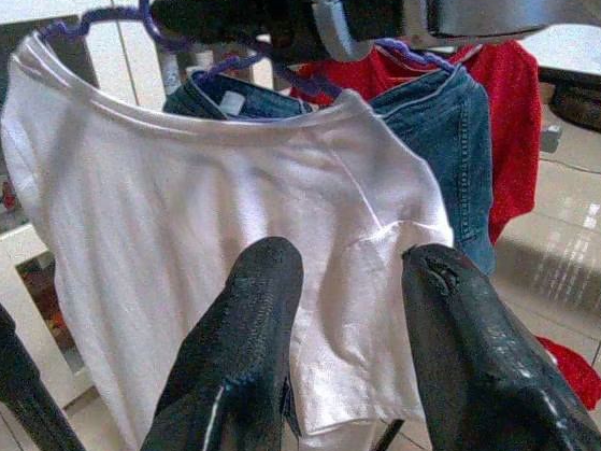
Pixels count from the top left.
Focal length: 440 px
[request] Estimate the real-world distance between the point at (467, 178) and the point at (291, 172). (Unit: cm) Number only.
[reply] 23.5
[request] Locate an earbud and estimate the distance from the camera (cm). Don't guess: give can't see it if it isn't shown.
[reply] can't see it
